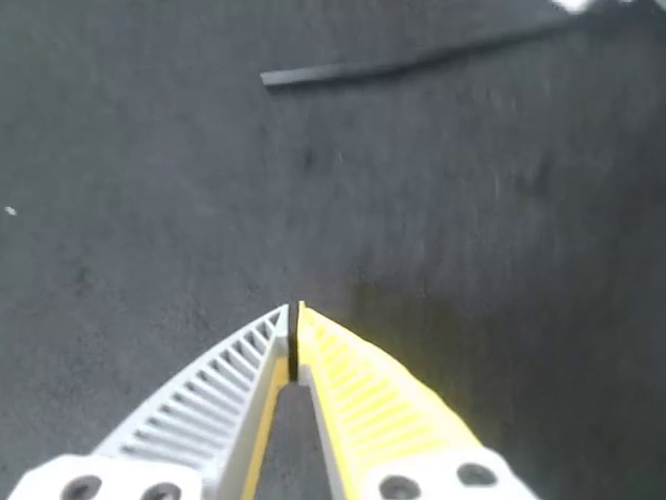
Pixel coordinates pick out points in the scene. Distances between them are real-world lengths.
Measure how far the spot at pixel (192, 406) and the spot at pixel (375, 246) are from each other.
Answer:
7.3cm
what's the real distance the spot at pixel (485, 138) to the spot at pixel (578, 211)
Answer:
3.3cm
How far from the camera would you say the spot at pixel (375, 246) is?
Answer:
14.5cm
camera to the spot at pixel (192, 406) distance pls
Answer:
9.1cm
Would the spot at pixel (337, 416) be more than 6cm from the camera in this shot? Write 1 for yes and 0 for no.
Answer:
1
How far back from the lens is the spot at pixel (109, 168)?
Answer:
15.8cm
